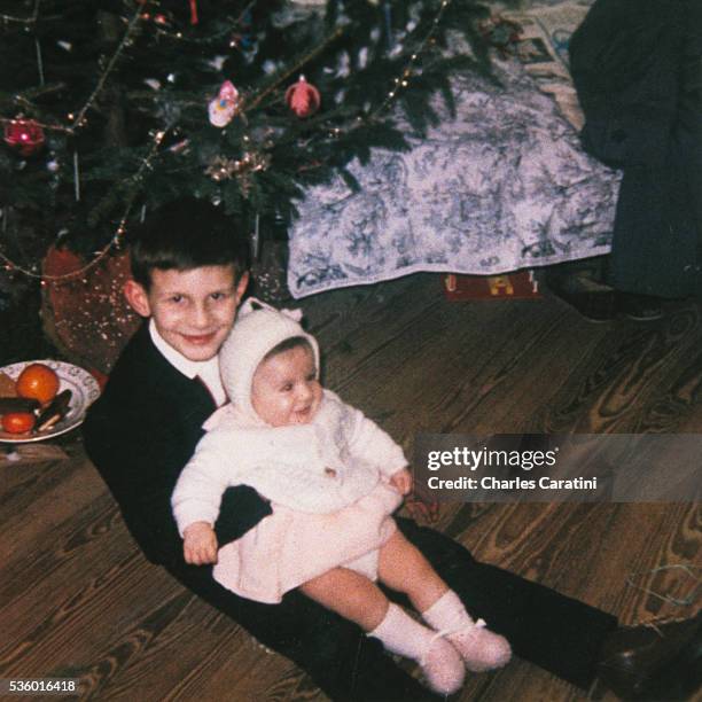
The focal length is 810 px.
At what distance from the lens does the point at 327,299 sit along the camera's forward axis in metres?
2.02

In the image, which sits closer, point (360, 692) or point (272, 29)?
point (360, 692)

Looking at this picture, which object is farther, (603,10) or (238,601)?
(603,10)

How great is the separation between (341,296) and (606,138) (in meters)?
0.72

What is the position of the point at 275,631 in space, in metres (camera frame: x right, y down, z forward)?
(-0.11, 0.41, 1.19)

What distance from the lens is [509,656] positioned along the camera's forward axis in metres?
1.19

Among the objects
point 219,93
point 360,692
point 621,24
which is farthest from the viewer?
point 621,24

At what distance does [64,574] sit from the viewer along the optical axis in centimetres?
137

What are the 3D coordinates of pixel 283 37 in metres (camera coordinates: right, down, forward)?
(-0.12, -0.57, 1.47)

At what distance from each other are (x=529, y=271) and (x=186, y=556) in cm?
121

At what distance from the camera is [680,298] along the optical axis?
1950 millimetres

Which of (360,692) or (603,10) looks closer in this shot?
(360,692)

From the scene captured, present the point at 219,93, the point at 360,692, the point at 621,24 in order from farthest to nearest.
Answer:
the point at 621,24, the point at 219,93, the point at 360,692

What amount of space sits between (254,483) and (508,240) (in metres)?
0.95

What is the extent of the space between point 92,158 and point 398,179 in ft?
2.21

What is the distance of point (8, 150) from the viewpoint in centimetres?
145

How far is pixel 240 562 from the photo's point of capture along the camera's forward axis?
1205mm

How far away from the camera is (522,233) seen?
1.85m

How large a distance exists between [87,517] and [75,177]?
0.61 meters

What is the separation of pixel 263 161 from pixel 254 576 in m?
0.70

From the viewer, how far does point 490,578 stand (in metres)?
1.27

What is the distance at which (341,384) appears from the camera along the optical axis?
5.73 feet

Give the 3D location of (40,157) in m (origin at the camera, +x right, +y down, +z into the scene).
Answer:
(-0.60, -0.37, 1.56)
